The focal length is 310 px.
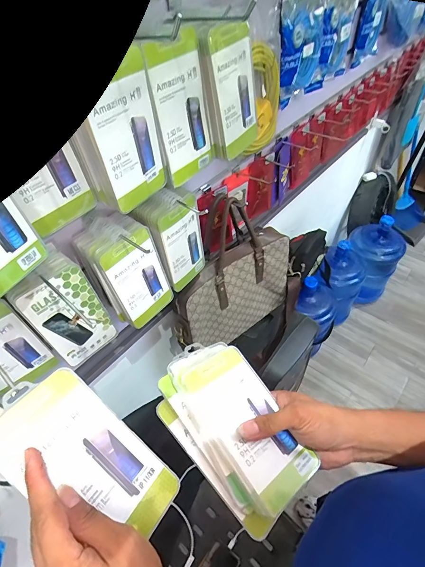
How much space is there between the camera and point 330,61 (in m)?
0.84

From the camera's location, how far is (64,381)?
298 mm

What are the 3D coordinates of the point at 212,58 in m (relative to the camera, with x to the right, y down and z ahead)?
(0.000, -0.288, 0.398)

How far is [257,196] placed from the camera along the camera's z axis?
79.6 cm

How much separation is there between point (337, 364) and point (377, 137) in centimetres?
104.8

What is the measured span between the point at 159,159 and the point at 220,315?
44.8 cm

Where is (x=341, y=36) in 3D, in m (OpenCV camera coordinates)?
(0.328, -0.628, 0.792)

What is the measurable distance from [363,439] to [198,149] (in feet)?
1.40

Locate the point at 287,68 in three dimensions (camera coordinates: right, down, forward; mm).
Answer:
(162, -466, 675)

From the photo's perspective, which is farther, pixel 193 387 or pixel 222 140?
pixel 222 140

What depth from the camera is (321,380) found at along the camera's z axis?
1418mm

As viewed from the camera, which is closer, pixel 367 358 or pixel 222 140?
pixel 222 140

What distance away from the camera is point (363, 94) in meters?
1.05

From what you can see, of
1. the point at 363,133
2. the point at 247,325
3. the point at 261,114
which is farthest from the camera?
the point at 363,133

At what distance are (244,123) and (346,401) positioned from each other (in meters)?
1.27

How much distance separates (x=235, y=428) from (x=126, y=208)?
0.30 m

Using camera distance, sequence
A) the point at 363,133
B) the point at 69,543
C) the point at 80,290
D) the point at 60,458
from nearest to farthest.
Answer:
the point at 69,543 → the point at 60,458 → the point at 80,290 → the point at 363,133

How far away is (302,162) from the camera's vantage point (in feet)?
3.05

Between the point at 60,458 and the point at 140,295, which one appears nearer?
the point at 60,458

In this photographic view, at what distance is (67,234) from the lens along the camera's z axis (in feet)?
1.52

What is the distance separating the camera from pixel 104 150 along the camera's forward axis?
34.6 centimetres

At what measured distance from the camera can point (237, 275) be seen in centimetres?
75.1

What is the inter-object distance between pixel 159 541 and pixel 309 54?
1229 mm
